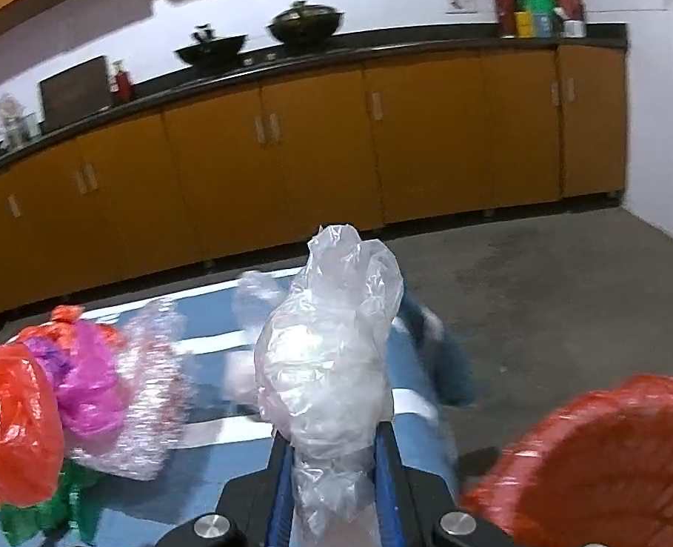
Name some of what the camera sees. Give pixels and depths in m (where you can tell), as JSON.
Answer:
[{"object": "crinkled clear wrap", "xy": [144, 406]}, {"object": "green scrap", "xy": [47, 510]}, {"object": "pink bag", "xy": [88, 369], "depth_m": 0.279}, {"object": "clear plastic bag", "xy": [329, 376]}]

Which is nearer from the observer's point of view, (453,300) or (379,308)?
(379,308)

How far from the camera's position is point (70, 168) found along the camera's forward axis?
5.206 feet

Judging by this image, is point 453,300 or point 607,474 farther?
point 453,300

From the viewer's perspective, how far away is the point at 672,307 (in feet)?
3.738

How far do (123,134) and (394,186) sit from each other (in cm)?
107.1

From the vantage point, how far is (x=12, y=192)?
1589 millimetres

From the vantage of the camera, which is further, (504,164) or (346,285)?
(504,164)

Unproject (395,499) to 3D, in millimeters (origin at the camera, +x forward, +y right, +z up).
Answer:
(82, 12, -45)

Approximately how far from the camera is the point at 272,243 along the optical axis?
1.816 metres

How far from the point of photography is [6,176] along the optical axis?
155.6cm

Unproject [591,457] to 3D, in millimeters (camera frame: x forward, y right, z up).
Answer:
(277, 188, -130)

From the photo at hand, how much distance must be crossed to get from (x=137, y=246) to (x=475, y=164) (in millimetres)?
1403

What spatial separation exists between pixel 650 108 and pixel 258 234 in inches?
67.65

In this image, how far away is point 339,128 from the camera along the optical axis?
5.365 ft

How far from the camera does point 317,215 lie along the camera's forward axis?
1.779 metres

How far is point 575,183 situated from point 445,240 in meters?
0.665

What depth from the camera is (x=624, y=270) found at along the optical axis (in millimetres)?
1368
